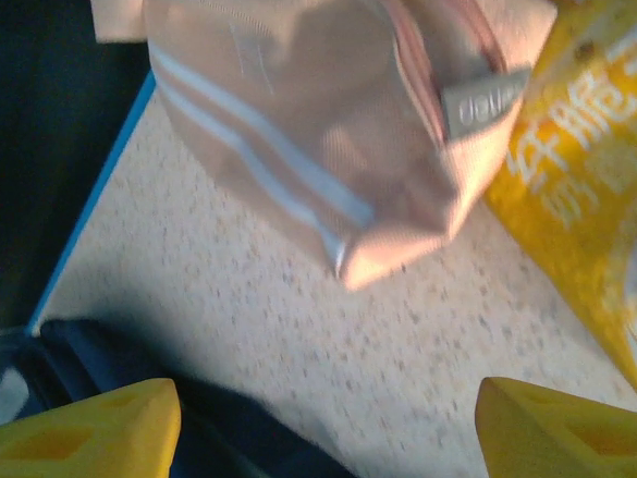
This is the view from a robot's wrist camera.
**Question:** Please report the distance between the lens and pixel <485, 53>.
(a) 102 millimeters (b) 56 millimeters
**Answer:** (a)

**Question:** Distance of the pink pouch @ <330, 120> from the lens?
(a) 141 millimeters (b) 48 millimeters (c) 98 millimeters (d) 68 millimeters
**Answer:** (a)

**Question:** I need the actual distance from the pink pouch @ <330, 120> to the yellow snack packet @ <591, 173>, not the on-screen one.
(a) 37 millimeters (b) 79 millimeters
**Answer:** (b)

